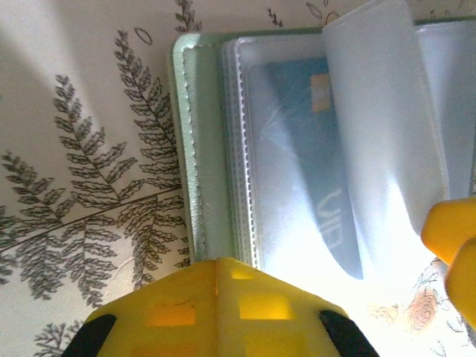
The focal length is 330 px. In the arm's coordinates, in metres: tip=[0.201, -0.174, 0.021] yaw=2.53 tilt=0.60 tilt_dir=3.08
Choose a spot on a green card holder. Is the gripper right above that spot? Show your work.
Green card holder: pixel (190, 148)
Spot straight below the gripper: (202, 263)
Gap right in the image ≈ -0.005 m
Gap up in the image ≈ 0.037 m
Image right, in the arm's axes = (cos(yaw), sin(yaw)) = (cos(2.53), sin(2.53)) = (-0.819, 0.574)
Image up, in the arm's axes = (-sin(yaw), cos(yaw)) = (-0.574, -0.819)
Move = gap right × image right + gap up × image up = -0.005 × (-0.819, 0.574) + 0.037 × (-0.574, -0.819) = (-0.017, -0.033) m
New position = tip + move = (0.201, -0.174) + (-0.017, -0.033) = (0.184, -0.207) m
Distance to move = √((-0.017)² + (-0.033)²) = 0.037 m
Lined up (within 0.02 m)? 0.037 ≥ 0.02, so no
